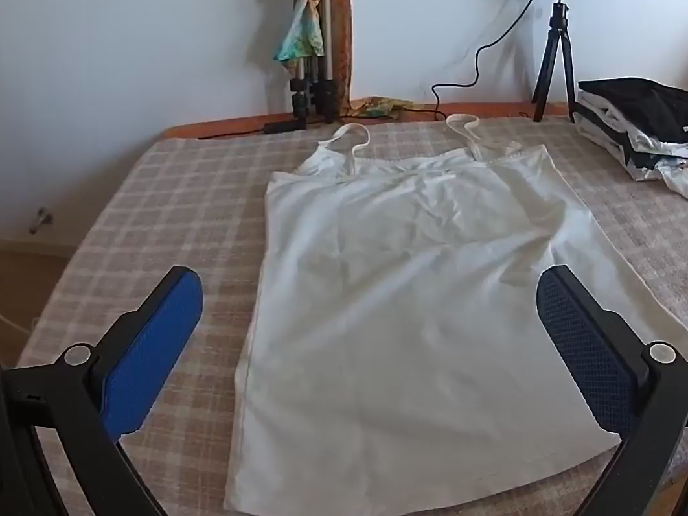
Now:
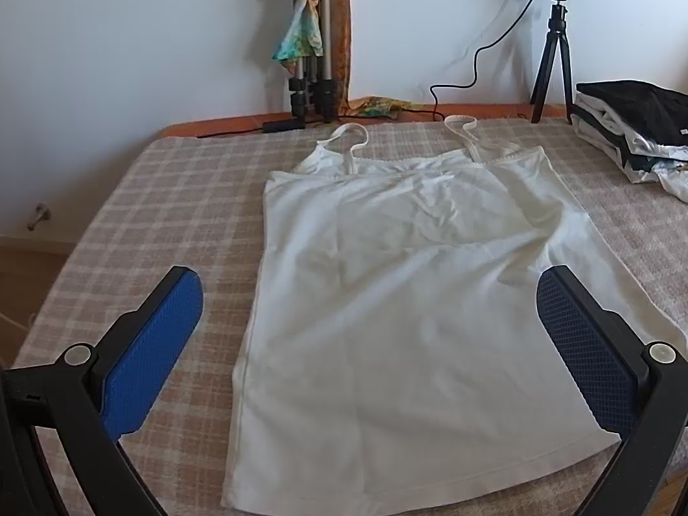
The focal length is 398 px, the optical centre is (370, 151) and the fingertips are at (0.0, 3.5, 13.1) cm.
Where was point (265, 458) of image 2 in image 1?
[267, 461]
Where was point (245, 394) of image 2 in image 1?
[247, 397]
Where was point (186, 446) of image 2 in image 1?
[188, 449]
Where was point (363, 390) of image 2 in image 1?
[365, 392]
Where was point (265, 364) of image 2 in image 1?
[267, 367]
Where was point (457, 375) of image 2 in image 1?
[458, 376]
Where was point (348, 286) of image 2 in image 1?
[350, 287]
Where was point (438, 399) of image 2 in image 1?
[440, 401]
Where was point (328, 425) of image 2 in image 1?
[329, 428]
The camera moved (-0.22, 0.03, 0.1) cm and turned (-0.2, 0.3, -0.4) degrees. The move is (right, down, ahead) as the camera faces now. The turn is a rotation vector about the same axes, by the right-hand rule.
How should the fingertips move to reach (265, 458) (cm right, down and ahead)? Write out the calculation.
Match in image 1: (267, 461)
Lens distortion: too large to triangulate
Depth by eye ≈ 19.4 cm
Right of the camera ≈ -6.8 cm
Down from the camera ≈ 19.8 cm
From the fingertips = (right, down, depth) - fingertips = (-6.8, 19.8, 19.4) - (0.0, 3.5, 13.1) = (-6.8, 16.3, 6.3) cm
Between the fingers? no
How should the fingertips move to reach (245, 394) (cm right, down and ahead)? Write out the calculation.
Match in image 1: (247, 397)
Lens distortion: too large to triangulate
Depth by eye ≈ 23.8 cm
Right of the camera ≈ -9.0 cm
Down from the camera ≈ 17.5 cm
From the fingertips = (right, down, depth) - fingertips = (-9.0, 17.5, 23.8) - (0.0, 3.5, 13.1) = (-9.0, 14.0, 10.7) cm
Between the fingers? no
